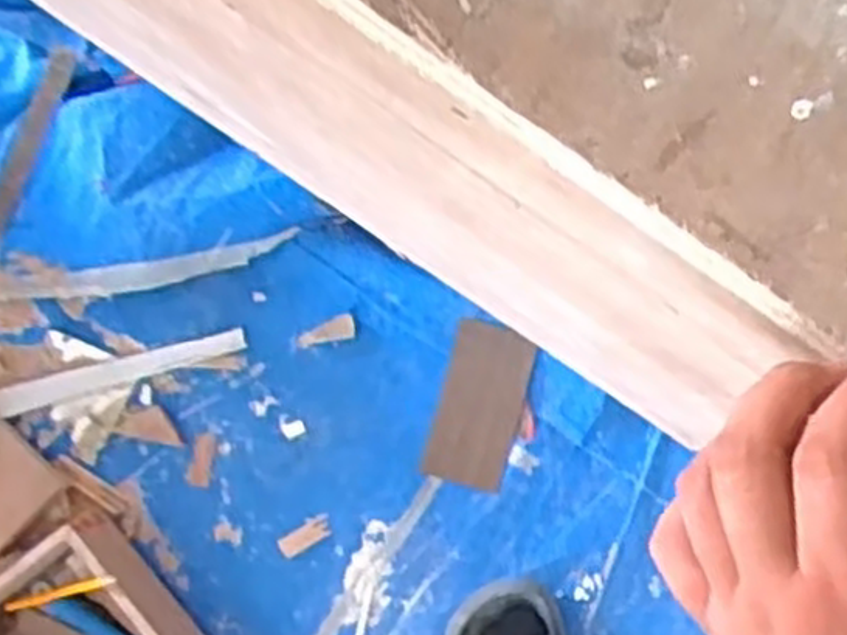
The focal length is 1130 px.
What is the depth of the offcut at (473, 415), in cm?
107.2
